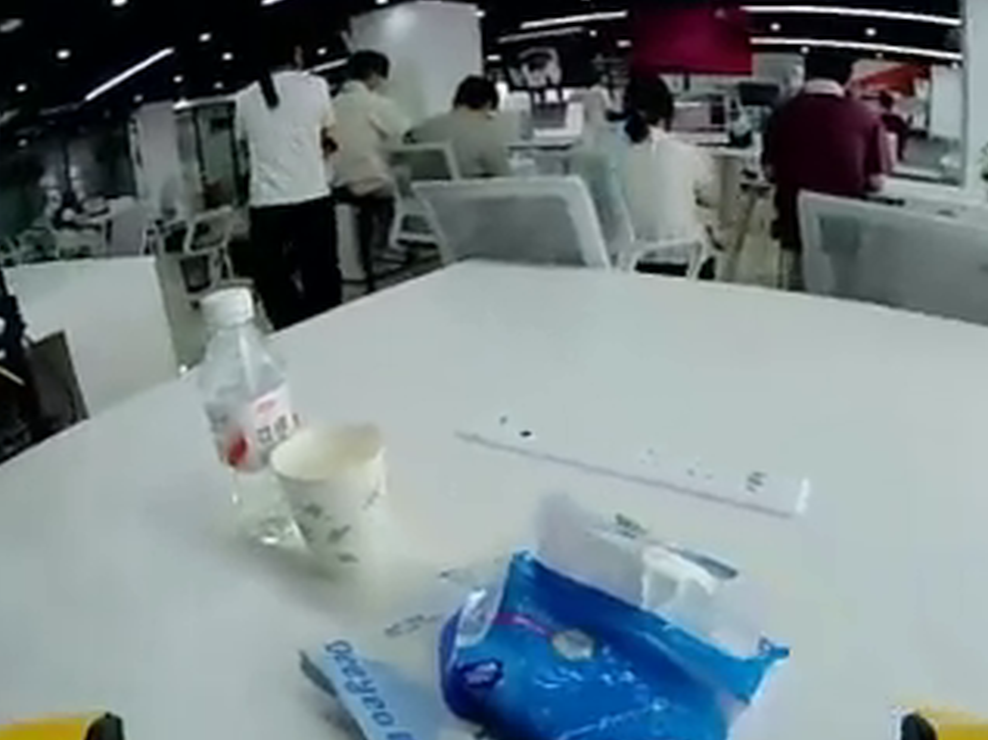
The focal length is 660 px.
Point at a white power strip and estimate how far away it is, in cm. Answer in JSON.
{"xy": [747, 489], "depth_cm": 46.9}
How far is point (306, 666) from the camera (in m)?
0.310
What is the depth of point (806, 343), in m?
0.741
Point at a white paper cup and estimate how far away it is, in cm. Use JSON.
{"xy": [349, 536], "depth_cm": 39.5}
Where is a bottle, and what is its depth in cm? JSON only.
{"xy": [243, 387], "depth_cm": 40.7}
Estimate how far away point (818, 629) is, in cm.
33.2
